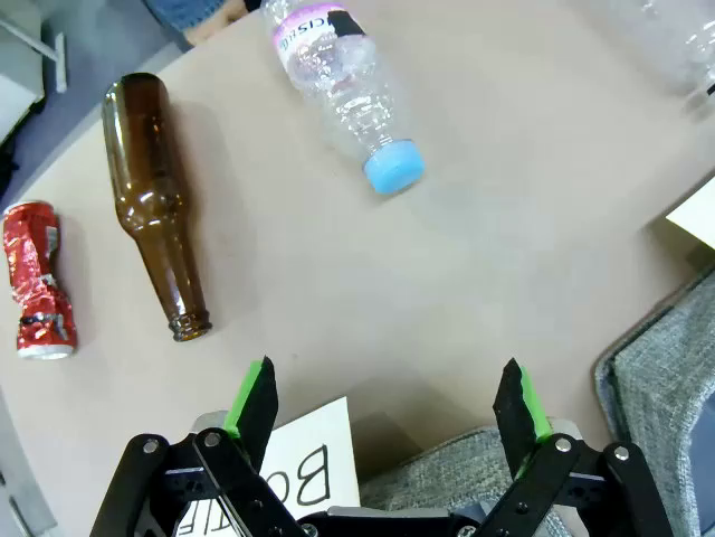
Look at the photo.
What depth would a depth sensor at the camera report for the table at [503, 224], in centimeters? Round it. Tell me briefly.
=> Somewhere near 24 cm.
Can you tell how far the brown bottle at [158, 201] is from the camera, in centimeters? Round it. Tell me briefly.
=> Its depth is about 23 cm.
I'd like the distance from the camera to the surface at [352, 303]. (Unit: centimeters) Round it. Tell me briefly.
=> Estimated at 25 cm.
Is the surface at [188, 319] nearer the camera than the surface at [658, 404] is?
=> No
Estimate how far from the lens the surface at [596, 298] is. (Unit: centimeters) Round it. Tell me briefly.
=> That's 22 cm.
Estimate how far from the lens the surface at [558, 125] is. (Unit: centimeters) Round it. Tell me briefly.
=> Looks like 24 cm.
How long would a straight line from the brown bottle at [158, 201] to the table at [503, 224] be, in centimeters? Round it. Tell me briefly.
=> Around 21 cm.
